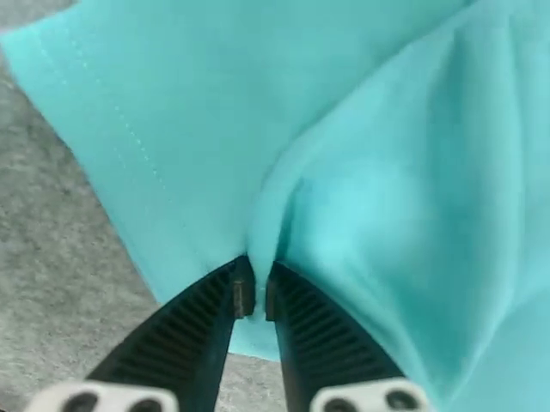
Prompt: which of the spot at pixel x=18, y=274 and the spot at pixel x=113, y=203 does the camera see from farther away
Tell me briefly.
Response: Looks like the spot at pixel x=18, y=274.

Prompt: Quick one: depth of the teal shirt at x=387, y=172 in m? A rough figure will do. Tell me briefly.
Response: 0.11 m.

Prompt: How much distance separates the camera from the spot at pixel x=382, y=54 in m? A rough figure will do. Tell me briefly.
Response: Close to 0.09 m.

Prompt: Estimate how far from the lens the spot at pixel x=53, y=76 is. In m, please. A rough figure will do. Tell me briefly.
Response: Estimated at 0.10 m.

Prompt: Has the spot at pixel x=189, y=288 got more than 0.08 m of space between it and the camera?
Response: yep

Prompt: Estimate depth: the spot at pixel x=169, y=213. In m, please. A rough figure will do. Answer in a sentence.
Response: The spot at pixel x=169, y=213 sits about 0.12 m away.

